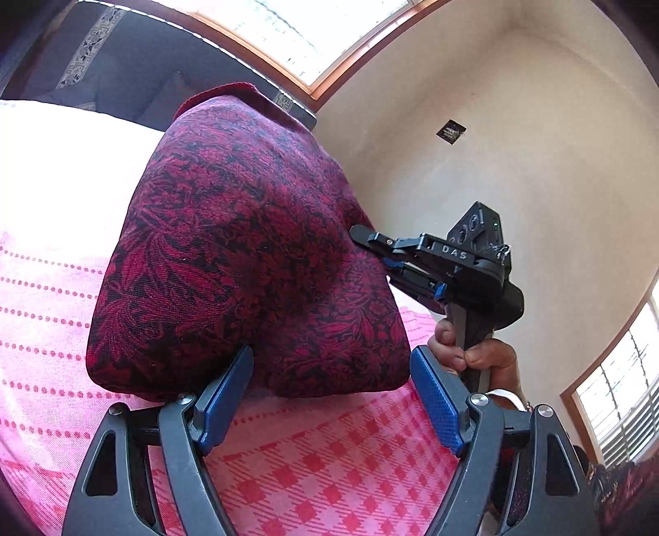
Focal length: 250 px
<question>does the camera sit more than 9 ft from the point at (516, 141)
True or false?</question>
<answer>False.</answer>
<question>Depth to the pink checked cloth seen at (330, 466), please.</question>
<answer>Approximately 0.5 ft.</answer>
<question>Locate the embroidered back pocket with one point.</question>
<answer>I don't see the embroidered back pocket anywhere in the frame.</answer>
